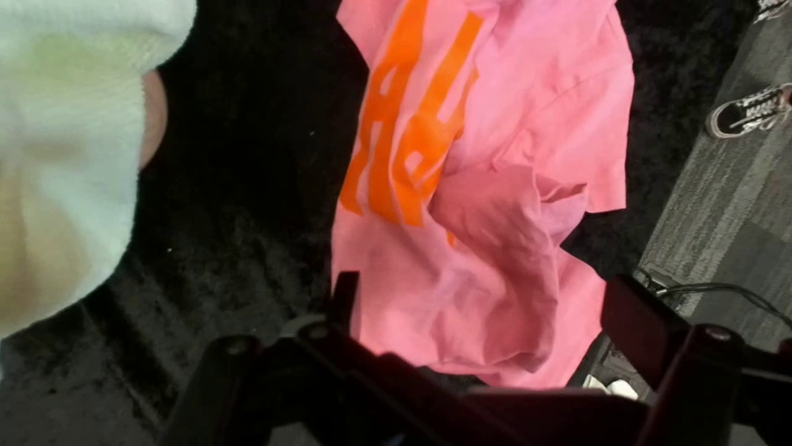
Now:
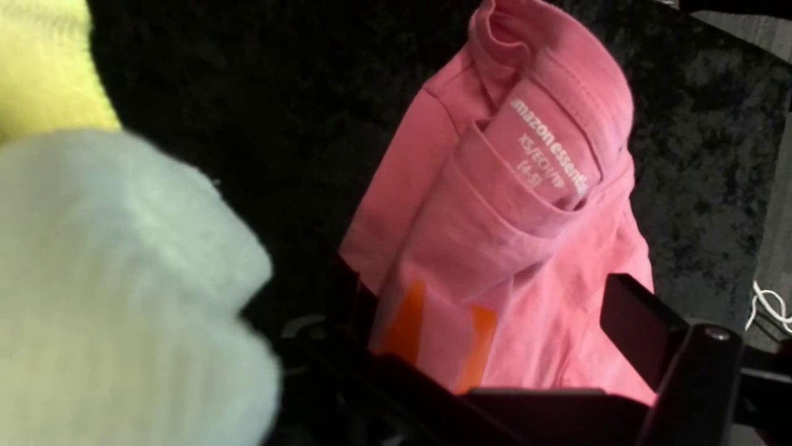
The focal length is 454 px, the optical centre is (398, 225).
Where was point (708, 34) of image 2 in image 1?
out of view
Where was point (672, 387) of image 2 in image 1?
on the gripper
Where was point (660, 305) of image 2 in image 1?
on the gripper
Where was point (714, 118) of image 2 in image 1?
[659, 35]
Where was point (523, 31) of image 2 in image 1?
out of view
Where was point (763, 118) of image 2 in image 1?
[711, 43]
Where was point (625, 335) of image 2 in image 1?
on the gripper
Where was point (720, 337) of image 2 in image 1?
on the gripper
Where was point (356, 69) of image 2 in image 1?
out of view
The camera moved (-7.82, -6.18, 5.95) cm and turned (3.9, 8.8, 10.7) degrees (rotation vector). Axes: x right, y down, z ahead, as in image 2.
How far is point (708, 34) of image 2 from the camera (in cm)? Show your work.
In image 1: out of view, so can't triangulate
Depth ~ 23.9 cm
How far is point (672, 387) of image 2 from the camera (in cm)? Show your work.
In image 1: it moves with the camera, so can't triangulate
Depth ~ 8.8 cm
